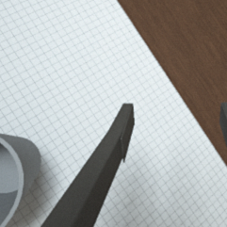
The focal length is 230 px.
distance camera to point (93, 145) (m) = 0.32
point (36, 157) range from camera (m) = 0.29
d(point (139, 159), point (20, 11)) (m) = 0.24
